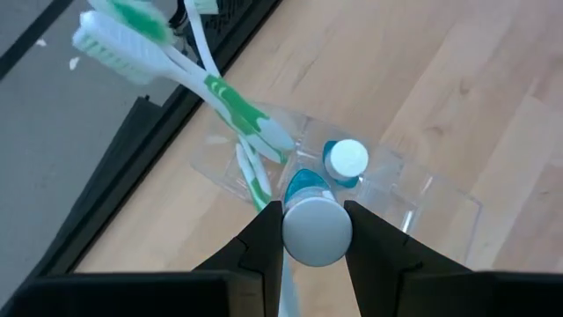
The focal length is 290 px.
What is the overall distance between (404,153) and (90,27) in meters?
0.244

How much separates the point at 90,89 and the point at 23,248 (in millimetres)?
152

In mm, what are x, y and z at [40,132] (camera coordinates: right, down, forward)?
(-225, -27, 261)

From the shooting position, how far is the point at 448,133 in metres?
0.262

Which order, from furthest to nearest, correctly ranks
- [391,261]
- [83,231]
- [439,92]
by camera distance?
[439,92] → [83,231] → [391,261]

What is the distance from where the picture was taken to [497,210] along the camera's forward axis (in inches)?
9.91

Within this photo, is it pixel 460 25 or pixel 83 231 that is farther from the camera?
pixel 460 25

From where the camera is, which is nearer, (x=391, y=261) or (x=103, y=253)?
(x=391, y=261)

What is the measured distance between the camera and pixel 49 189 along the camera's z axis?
0.830 ft

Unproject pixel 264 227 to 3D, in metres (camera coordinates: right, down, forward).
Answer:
(-0.006, 0.019, 0.081)

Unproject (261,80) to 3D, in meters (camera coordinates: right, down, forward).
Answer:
(-0.021, -0.076, 0.268)

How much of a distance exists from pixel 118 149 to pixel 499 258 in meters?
0.345

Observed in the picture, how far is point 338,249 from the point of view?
8.9cm

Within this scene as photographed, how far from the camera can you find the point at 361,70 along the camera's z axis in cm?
27.1

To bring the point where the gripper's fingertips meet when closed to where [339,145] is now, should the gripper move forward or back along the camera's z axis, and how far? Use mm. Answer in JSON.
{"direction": "forward", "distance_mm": 52}

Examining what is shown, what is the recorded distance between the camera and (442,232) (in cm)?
24.9

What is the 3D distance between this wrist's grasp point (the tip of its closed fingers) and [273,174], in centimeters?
14.7

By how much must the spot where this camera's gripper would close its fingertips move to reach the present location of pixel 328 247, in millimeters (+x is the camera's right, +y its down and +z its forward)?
(4, 8, -21)

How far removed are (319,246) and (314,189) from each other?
0.022 metres

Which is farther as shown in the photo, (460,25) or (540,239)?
(460,25)

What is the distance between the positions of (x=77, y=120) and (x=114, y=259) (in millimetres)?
132

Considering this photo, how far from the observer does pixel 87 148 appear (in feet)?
0.842

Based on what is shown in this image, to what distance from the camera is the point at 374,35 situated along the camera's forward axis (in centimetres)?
27.6

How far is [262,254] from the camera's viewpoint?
66mm

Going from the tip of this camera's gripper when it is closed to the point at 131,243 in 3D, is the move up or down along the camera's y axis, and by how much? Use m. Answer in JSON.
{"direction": "down", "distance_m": 0.052}

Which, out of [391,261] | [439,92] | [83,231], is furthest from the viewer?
[439,92]

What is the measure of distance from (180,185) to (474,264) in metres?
0.267
